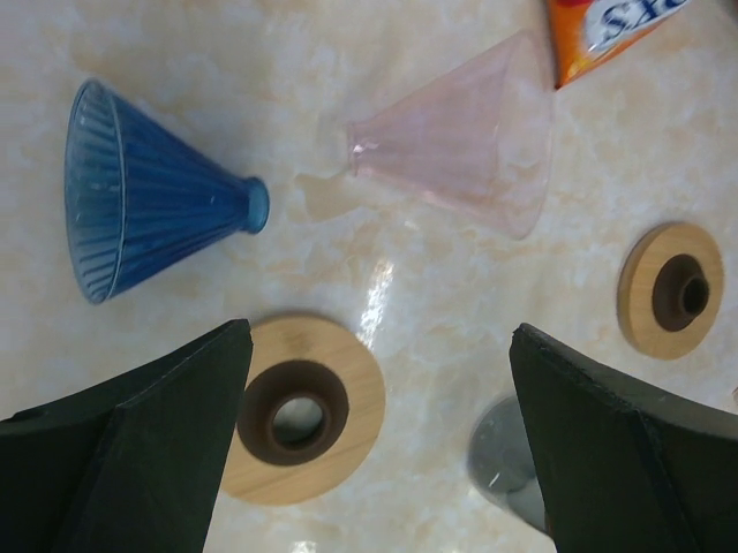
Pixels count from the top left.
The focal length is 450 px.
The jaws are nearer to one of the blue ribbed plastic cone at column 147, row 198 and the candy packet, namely the blue ribbed plastic cone.
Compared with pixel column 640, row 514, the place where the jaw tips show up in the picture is higher.
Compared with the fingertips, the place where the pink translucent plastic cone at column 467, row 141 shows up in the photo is higher.
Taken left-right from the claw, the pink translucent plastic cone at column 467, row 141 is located 6 cm to the right.
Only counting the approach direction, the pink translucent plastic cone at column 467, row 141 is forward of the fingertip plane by 19 cm.
